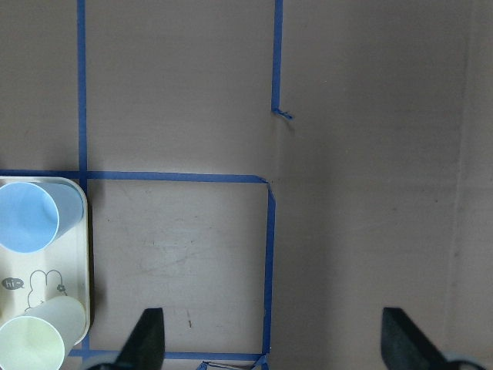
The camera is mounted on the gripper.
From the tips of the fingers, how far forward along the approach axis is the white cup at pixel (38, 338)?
26.9 centimetres in the pointing direction.
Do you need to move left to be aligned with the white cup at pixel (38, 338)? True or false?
True.
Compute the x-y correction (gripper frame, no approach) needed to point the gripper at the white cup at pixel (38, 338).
The gripper should go 27.9 centimetres left and 16.7 centimetres down.
